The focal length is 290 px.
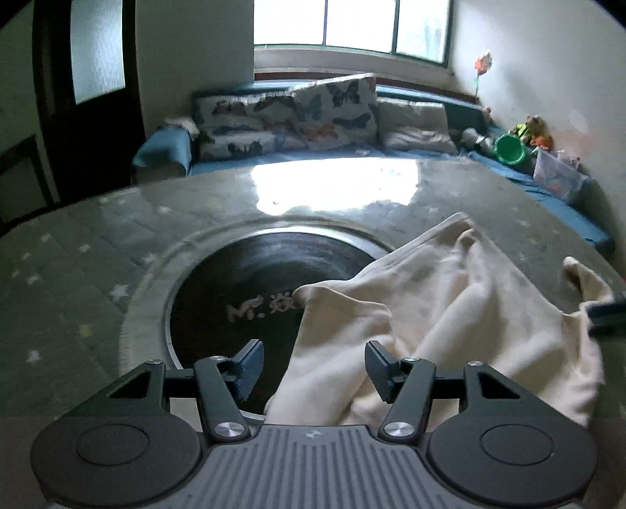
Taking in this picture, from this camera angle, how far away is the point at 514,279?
0.290 metres

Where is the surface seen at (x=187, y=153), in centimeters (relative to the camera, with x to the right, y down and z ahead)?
(-61.5, -59.8, 124.1)

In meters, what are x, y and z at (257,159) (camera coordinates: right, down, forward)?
(-0.294, -0.603, 1.403)

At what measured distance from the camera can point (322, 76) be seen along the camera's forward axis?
5.954ft

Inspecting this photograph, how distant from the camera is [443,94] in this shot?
2014 mm

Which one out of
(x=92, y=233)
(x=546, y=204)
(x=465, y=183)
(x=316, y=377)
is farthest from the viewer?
(x=546, y=204)

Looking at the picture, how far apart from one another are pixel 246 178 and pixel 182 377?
0.441 metres

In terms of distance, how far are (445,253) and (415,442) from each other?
30.4 cm

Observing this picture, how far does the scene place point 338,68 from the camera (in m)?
2.039

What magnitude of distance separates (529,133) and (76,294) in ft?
8.421

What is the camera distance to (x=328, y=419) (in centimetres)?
16.0

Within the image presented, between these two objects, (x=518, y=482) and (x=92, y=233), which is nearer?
(x=518, y=482)

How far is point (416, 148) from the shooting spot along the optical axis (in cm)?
163.3

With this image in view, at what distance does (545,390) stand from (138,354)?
0.359 m

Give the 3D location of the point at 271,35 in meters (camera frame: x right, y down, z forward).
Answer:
(-0.359, -2.033, 1.817)

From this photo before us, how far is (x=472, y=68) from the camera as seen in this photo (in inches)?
76.16

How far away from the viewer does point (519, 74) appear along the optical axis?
1.473 meters

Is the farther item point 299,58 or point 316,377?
point 299,58

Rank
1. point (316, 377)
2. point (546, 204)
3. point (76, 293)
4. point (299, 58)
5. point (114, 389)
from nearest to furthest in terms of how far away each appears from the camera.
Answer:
point (114, 389) < point (316, 377) < point (76, 293) < point (546, 204) < point (299, 58)

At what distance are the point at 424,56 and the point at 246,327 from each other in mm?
3189

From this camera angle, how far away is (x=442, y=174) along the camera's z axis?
538 mm

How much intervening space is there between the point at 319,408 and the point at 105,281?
27.7 cm

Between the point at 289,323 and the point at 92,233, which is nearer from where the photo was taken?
the point at 289,323
